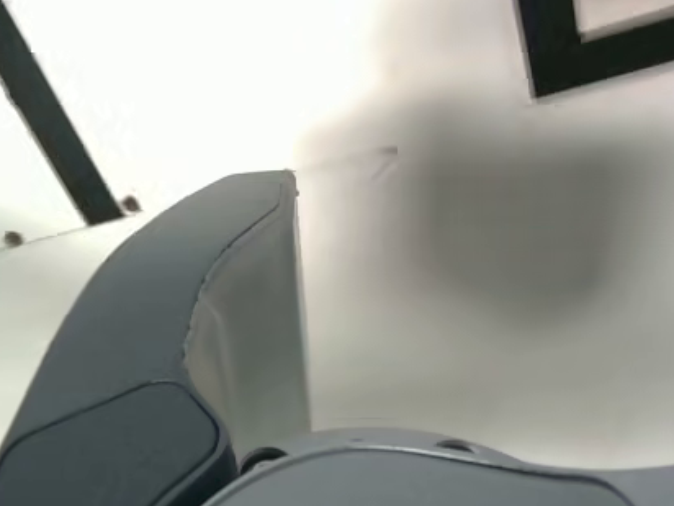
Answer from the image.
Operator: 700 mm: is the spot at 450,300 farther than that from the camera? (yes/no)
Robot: no
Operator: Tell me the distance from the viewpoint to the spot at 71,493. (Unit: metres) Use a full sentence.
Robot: The camera sees the spot at 71,493 at a depth of 0.064 m.
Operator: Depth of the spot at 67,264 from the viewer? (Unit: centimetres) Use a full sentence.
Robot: The spot at 67,264 sits 28.7 cm from the camera.
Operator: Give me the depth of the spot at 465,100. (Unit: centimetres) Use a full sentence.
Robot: The depth of the spot at 465,100 is 22.8 cm.
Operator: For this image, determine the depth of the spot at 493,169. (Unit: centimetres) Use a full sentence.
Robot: In camera coordinates, the spot at 493,169 has a depth of 24.2 cm.
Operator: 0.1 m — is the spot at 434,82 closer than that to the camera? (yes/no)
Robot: no
